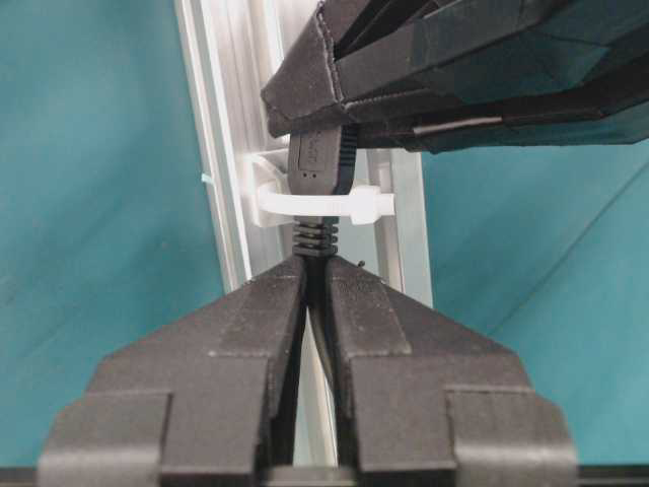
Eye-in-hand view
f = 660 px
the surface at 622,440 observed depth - 31.3 centimetres.
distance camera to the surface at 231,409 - 7.5 centimetres.
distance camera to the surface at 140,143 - 19.3 centimetres.
